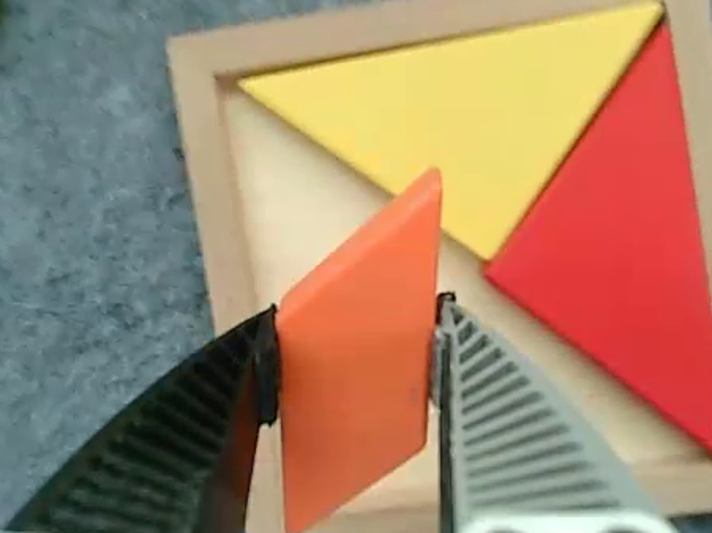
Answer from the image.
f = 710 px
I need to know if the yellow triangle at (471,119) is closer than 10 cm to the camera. No
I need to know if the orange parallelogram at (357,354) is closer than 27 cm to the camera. Yes
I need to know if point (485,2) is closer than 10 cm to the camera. No
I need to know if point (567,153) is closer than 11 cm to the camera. No
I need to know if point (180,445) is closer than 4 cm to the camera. No
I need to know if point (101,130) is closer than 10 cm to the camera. No
